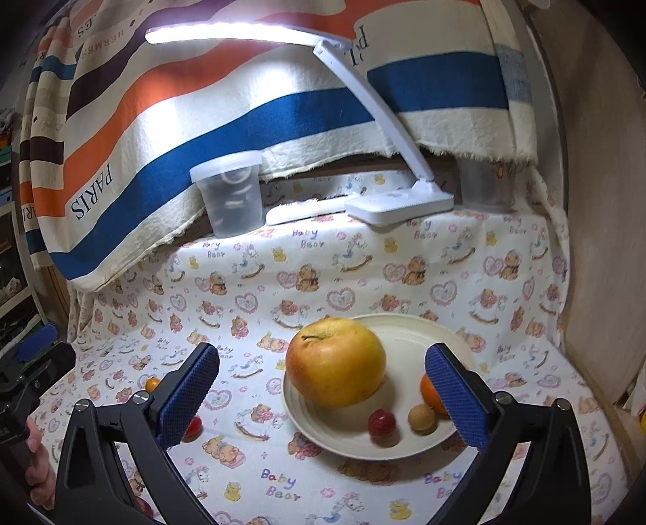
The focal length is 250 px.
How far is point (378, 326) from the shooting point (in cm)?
30.0

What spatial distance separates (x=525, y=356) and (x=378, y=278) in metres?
0.243

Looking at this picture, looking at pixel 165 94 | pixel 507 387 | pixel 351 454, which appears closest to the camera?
pixel 351 454

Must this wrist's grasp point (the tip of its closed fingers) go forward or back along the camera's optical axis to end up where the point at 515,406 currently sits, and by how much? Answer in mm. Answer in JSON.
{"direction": "back", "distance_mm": 73}

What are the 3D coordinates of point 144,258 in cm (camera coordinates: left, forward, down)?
(26.7, 30.0, -2.1)

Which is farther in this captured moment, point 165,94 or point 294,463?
point 165,94

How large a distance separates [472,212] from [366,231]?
0.466 ft

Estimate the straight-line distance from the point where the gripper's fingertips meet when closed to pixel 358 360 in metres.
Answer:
0.069

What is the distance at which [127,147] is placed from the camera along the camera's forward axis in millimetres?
236

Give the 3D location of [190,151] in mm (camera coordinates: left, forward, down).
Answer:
(194, 295, -178)

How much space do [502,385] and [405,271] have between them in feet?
0.618

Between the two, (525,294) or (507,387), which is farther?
(525,294)

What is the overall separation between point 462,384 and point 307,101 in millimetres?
343

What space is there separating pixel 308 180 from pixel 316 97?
13.6 centimetres

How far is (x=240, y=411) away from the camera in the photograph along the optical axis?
0.723 ft

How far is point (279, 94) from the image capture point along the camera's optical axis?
259 millimetres

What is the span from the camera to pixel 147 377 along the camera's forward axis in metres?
0.267

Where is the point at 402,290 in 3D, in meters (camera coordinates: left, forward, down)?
(-0.098, 0.296, 0.022)

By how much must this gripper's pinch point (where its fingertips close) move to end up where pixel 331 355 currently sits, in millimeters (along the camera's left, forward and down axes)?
(-5, 55, 27)

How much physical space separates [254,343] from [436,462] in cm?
27.3

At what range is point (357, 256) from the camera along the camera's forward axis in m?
0.286

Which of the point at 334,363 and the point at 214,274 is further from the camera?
the point at 214,274

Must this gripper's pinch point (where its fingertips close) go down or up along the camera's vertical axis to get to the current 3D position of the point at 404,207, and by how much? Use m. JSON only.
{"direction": "up", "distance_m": 0.107}

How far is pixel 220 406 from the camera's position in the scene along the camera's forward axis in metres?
0.228

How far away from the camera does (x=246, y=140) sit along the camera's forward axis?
1.066 ft

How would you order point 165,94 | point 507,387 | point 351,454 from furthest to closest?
point 165,94 > point 507,387 > point 351,454

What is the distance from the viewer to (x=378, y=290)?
0.987 ft
